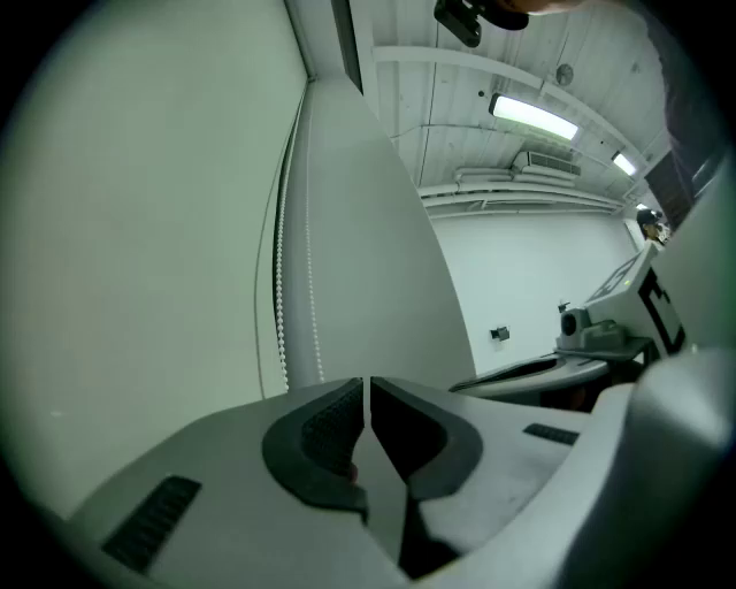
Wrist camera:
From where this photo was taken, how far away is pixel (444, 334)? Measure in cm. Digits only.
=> 18.7
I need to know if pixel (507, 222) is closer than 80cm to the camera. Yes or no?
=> No.
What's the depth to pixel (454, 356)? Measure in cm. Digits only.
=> 17.8
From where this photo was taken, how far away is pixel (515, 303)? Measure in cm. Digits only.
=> 162.2
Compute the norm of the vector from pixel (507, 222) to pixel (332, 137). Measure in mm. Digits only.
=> 2598
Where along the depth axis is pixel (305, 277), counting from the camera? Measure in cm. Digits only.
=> 22.8
